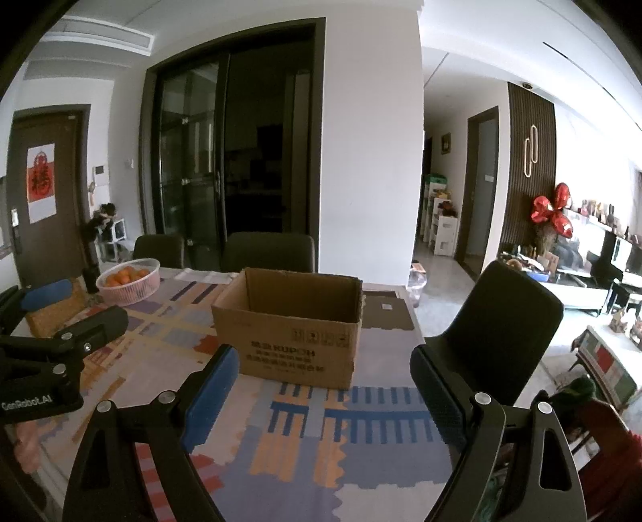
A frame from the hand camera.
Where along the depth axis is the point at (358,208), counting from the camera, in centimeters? about 144.6cm
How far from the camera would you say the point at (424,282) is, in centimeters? about 202.1cm
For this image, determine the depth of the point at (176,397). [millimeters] about 71mm
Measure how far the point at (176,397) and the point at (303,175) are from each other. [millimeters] about 1643mm
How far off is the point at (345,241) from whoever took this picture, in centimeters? about 153.7cm
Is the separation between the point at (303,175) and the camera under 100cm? nope
